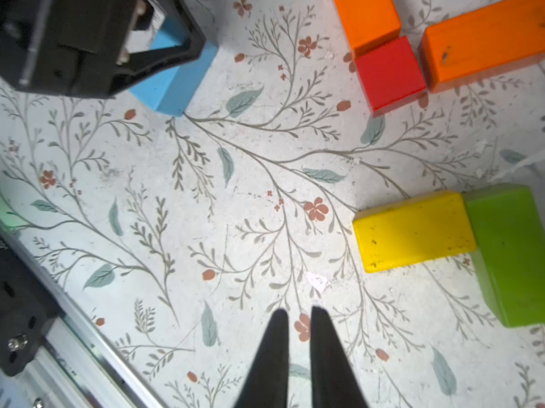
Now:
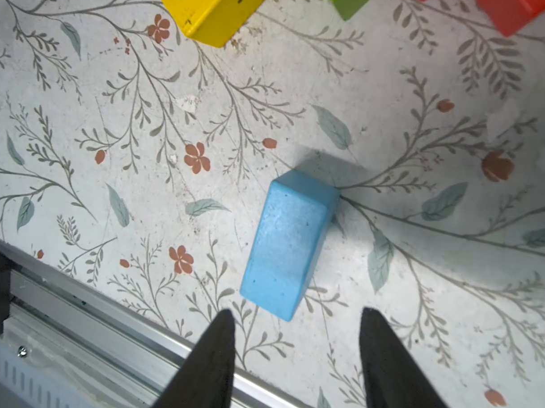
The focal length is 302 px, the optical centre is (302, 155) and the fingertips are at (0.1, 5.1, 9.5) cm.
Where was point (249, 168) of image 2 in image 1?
[354, 364]
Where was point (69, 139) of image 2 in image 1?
[182, 243]
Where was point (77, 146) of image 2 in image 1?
[188, 253]
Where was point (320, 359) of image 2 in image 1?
out of view
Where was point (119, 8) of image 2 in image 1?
[284, 171]
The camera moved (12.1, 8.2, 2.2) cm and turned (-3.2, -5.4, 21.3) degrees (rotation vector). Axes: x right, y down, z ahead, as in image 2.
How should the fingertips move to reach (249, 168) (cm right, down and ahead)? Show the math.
Match in image 1: (354, 364)
Lens distortion: small
With the camera's turn undone = (354, 364) rotated by (3.2, 5.4, -21.3) degrees = (451, 309)
Parallax in x = 451 - 249 = 202 px
Pixels from centre = 451 - 302 = 149 px
Depth = (focal length * move right - pixels from centre * move ahead) / parallax = (302 * 12.1 - 149 * 2.2) / 202 = (3654.2 - 327.8) / 202 = 3326.4 / 202 = 16.5 cm
Right of the camera = (x - centre x) * depth / focal length = (249 - 302) * 16.5 / 302 = -2.9 cm
Down from the camera = (y - centre y) * depth / focal length = (168 - 155) * 16.5 / 302 = 0.7 cm
Offset = (right, down, depth) - fingertips = (-2.9, 0.7, 16.5) - (0.1, 5.1, 9.5) = (-3.0, -4.4, 7.0) cm
Between the fingers? no
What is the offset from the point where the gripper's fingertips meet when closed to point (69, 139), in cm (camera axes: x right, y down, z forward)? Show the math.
Match in image 1: (182, 243)
Lens distortion: small
With the camera's turn undone = (182, 243) rotated by (3.2, 5.4, -21.3) degrees = (250, 254)
Parallax in x = 250 - 69 = 181 px
Pixels from centre = 250 - 302 = -52 px
Depth = (focal length * move right - pixels from centre * move ahead) / parallax = (302 * 12.1 - (-52) * 2.2) / 181 = (3654.2 - (-114.4)) / 181 = 3768.6 / 181 = 20.8 cm
Right of the camera = (x - centre x) * depth / focal length = (69 - 302) * 20.8 / 302 = -16.0 cm
Down from the camera = (y - centre y) * depth / focal length = (139 - 155) * 20.8 / 302 = -1.1 cm
Offset = (right, down, depth) - fingertips = (-16.0, -1.1, 20.8) - (0.1, 5.1, 9.5) = (-16.1, -6.2, 11.3) cm
Between the fingers? no
